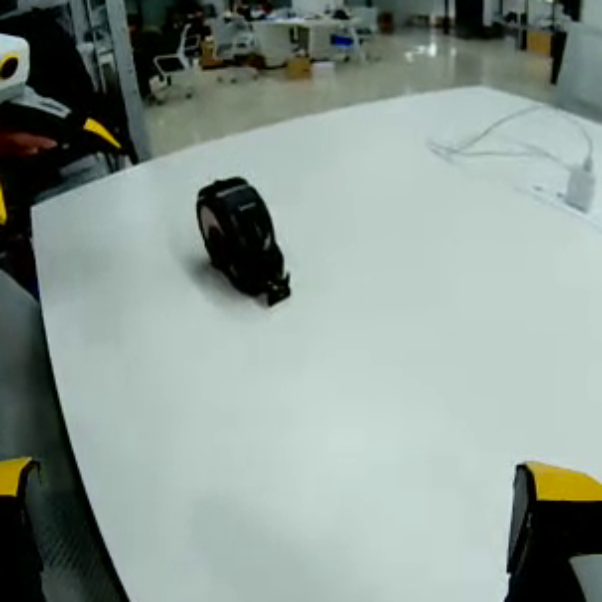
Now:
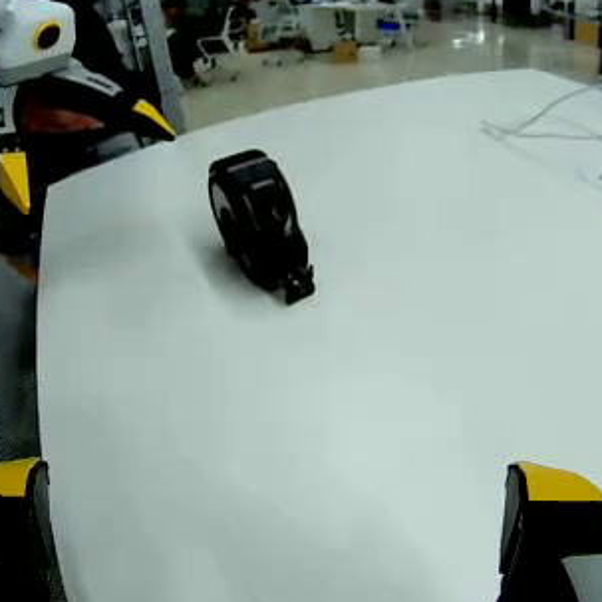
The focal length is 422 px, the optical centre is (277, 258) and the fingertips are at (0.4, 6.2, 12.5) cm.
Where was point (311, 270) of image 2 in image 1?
[288, 277]
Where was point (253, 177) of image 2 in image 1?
[239, 201]
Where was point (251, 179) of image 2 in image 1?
[238, 203]
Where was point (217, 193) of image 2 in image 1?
[206, 214]
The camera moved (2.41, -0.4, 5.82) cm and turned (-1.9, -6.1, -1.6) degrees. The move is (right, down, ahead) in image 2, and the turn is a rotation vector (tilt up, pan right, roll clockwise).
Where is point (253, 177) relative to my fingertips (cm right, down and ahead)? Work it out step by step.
In image 1: (239, 201)
Lens distortion: small
Without the rotation = (239, 201) rotated by (1.9, 6.1, 1.6) degrees = (286, 186)
Parallax in x = 286 - 253 = 33 px
Pixels from centre = 286 - 277 = 9 px
Depth = (focal length * move right - pixels from centre * move ahead) / parallax = (422 * 2.41 - 9 * 5.82) / 33 = (1017.02 - 52.38) / 33 = 964.64 / 33 = 29.2 cm
Right of the camera = (x - centre x) * depth / focal length = (253 - 277) * 29.2 / 422 = -1.7 cm
Down from the camera = (y - centre y) * depth / focal length = (177 - 258) * 29.2 / 422 = -5.6 cm
From the fingertips = (right, down, depth) - fingertips = (-1.7, -5.6, 29.2) - (0.4, 6.2, 12.5) = (-2.1, -11.8, 16.7) cm
Between the fingers? no
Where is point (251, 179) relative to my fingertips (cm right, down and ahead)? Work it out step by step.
In image 1: (238, 203)
Lens distortion: small
Without the rotation = (238, 203) rotated by (1.9, 6.1, 1.6) degrees = (285, 188)
Parallax in x = 285 - 251 = 34 px
Pixels from centre = 285 - 277 = 8 px
Depth = (focal length * move right - pixels from centre * move ahead) / parallax = (422 * 2.41 - 8 * 5.82) / 34 = (1017.02 - 46.56) / 34 = 970.46 / 34 = 28.5 cm
Right of the camera = (x - centre x) * depth / focal length = (251 - 277) * 28.5 / 422 = -1.8 cm
Down from the camera = (y - centre y) * depth / focal length = (179 - 258) * 28.5 / 422 = -5.3 cm
From the fingertips = (right, down, depth) - fingertips = (-1.8, -5.3, 28.5) - (0.4, 6.2, 12.5) = (-2.2, -11.5, 16.0) cm
Between the fingers? no
